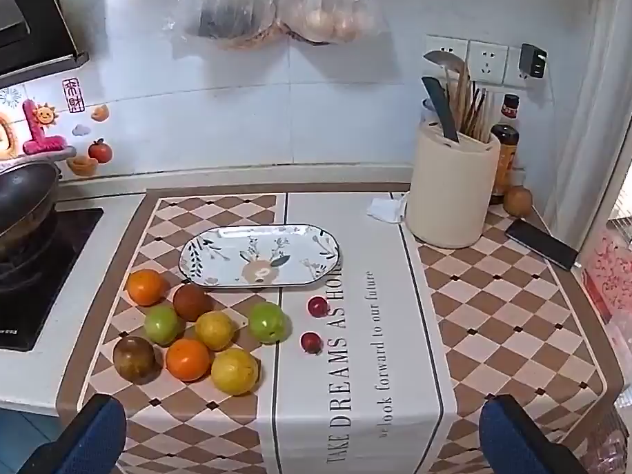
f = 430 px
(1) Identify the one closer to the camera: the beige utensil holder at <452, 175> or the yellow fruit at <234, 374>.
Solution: the yellow fruit
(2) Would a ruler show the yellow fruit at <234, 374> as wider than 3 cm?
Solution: yes
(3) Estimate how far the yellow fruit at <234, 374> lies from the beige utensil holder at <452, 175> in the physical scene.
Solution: 0.471 m
